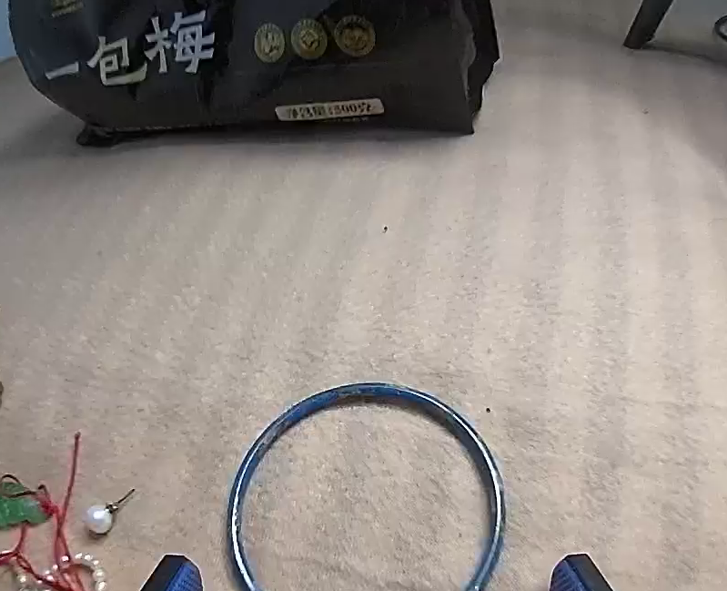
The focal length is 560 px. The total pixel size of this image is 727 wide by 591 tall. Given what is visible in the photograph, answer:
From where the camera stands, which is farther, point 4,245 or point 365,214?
point 4,245

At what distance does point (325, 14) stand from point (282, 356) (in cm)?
13.1

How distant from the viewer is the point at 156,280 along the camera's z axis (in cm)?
20.3

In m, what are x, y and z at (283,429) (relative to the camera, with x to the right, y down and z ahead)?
(-0.022, 0.037, 0.151)

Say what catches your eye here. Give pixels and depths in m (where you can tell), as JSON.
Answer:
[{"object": "pearl earring", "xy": [102, 517], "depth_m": 0.141}, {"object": "blue bangle", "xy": [366, 520]}]

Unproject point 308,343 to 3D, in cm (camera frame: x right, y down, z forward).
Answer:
(-1.6, 1.4, 16.8)

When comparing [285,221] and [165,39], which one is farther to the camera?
[165,39]

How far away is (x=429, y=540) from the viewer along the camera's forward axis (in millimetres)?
124

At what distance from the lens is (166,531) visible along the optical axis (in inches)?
5.45

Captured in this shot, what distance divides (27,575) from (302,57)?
211 millimetres

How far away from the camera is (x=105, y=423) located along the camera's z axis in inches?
6.57

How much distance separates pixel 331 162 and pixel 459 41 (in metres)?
0.070

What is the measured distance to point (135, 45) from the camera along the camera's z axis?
235 millimetres

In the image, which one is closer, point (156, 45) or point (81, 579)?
point (81, 579)

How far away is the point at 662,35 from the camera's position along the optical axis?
260 millimetres

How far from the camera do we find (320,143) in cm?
23.4

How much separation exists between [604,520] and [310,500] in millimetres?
75

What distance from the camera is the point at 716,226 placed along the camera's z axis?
0.553 feet
